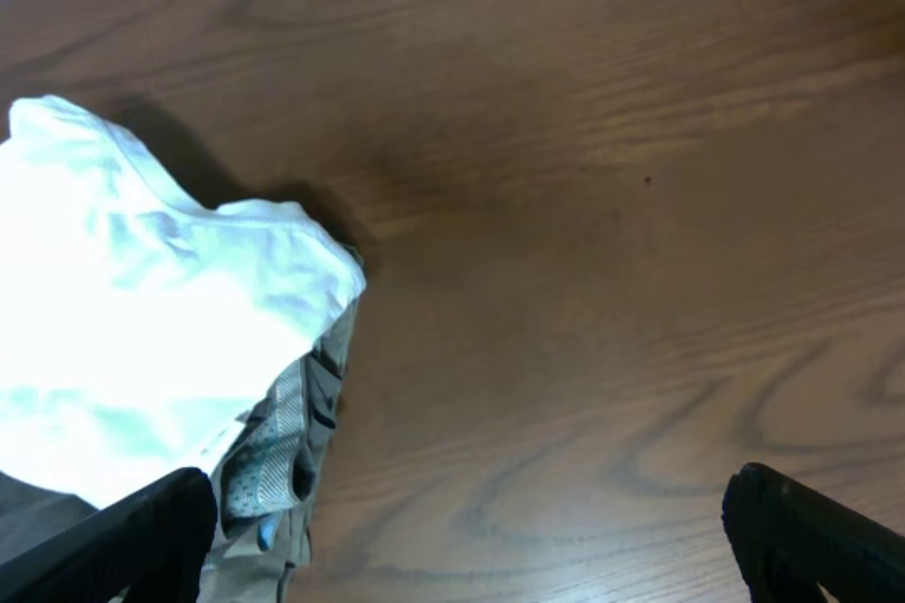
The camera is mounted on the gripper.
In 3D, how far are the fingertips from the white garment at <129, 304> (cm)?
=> About 29.4 cm
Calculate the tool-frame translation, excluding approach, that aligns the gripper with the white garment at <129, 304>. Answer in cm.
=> 19.7 cm left / 6.6 cm down
